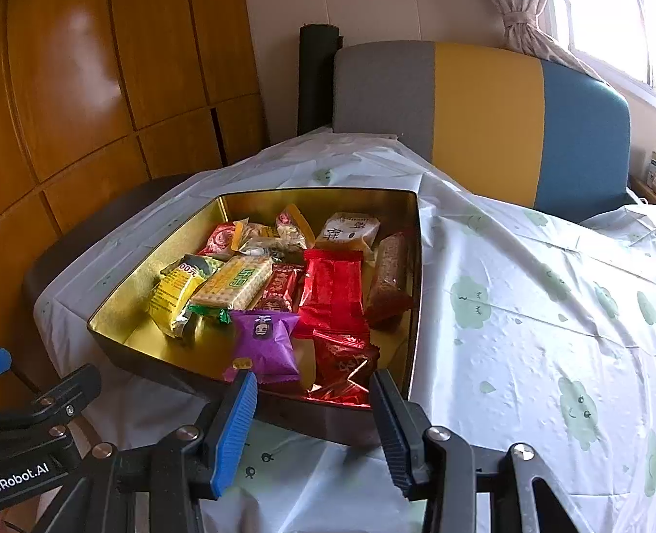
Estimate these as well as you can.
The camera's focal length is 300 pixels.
Measured from the camera, the farther of the crinkled red wrapper at column 343, row 366 and the cracker pack at column 233, row 281 is the cracker pack.
Of the two, the yellow packet at column 173, row 293 and the purple packet at column 265, row 344, the one nearest the camera is the purple packet.
The point at column 495, row 238 is more remote from the camera than the brown bar at column 389, row 274 by 8.2 centimeters.
Comparing the point at column 276, row 349 with the point at column 325, row 217, the nearer to the camera is the point at column 276, row 349.
Between the white cloud-print tablecloth at column 537, row 346 and the crinkled red wrapper at column 343, row 366, the distance is 18.3 centimeters.
Looking at the point at column 320, row 326 and the point at column 427, row 266, the camera sits closer to the point at column 320, row 326.
